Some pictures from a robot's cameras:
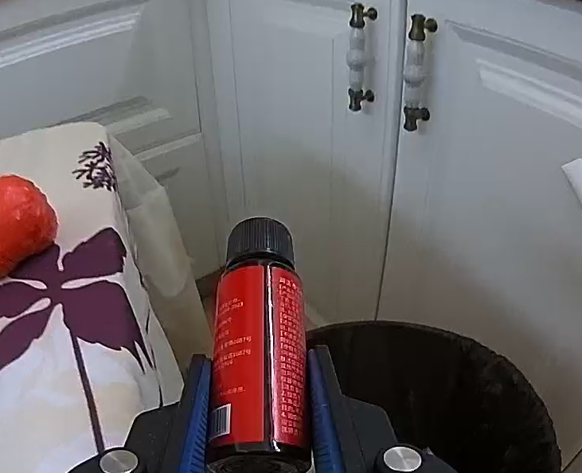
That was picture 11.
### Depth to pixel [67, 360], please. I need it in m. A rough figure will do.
Pixel [67, 360] sits about 0.18 m away.

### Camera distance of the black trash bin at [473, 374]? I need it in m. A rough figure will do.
Depth: 0.40 m.

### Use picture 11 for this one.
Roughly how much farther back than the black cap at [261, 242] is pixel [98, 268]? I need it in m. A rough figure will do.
Depth difference is 0.10 m.

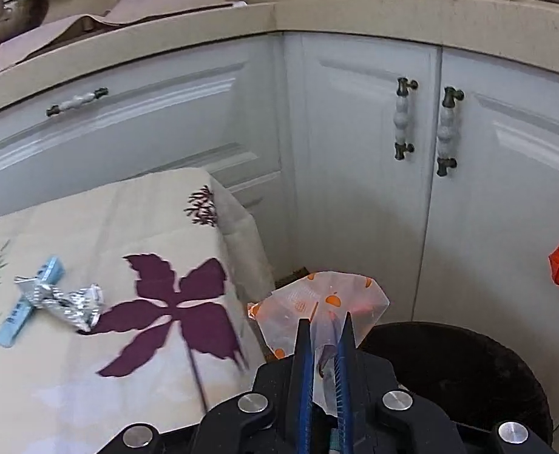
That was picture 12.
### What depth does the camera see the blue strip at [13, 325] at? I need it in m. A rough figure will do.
That's 0.22 m.

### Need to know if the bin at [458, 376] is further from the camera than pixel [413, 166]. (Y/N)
N

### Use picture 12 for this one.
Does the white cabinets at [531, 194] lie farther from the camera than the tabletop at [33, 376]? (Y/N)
Y

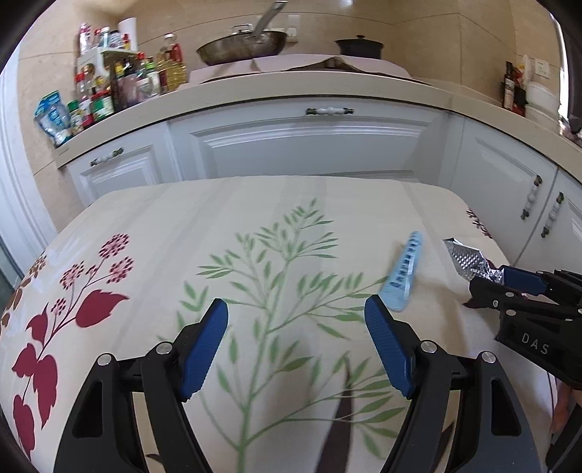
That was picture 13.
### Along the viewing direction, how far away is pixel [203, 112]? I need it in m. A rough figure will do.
About 0.45 m from the camera.

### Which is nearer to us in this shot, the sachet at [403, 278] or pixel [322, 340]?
Pixel [322, 340], by the look of it.

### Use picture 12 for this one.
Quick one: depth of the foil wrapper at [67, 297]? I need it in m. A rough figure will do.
It's about 0.22 m away.

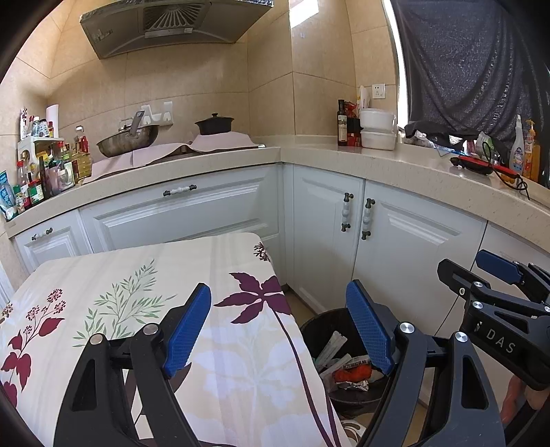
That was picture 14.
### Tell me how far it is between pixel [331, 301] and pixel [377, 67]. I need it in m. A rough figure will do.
Best guess: 1.19 m.

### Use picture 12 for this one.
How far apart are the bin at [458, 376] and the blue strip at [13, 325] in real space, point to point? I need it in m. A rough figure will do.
About 0.46 m, straight-line.

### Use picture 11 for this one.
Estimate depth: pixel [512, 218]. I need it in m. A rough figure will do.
It's about 0.43 m away.

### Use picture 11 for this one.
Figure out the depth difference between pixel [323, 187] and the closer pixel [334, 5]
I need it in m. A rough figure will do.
About 0.16 m.

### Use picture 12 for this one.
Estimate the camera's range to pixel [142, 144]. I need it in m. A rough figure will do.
About 0.66 m from the camera.

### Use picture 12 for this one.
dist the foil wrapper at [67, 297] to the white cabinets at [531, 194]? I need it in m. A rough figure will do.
Just about 0.45 m.

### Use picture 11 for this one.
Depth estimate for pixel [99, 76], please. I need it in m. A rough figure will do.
The depth is 0.66 m.

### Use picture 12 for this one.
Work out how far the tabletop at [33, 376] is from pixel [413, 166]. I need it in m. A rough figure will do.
~0.51 m

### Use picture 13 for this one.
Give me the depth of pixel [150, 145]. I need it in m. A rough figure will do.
It's roughly 0.45 m from the lens.

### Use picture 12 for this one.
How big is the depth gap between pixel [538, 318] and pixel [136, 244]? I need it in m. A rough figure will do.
Looks like 0.08 m.

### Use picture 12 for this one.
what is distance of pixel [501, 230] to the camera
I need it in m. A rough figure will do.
It's 0.40 m away.

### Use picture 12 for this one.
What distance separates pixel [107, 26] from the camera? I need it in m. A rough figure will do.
Around 0.56 m.

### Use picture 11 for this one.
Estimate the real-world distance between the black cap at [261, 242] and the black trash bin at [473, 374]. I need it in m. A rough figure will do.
Somewhere around 0.34 m.

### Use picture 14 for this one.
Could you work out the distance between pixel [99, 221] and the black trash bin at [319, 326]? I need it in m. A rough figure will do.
Close to 0.76 m.

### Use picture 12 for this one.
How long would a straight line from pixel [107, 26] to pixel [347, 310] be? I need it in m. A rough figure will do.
Estimated: 0.69 m.

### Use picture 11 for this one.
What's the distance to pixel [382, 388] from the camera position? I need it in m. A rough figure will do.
About 0.44 m from the camera.

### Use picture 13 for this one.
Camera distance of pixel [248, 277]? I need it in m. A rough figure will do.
Its depth is about 0.19 m.

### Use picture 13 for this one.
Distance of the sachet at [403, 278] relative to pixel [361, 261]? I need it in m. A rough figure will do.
roughly 0.04 m

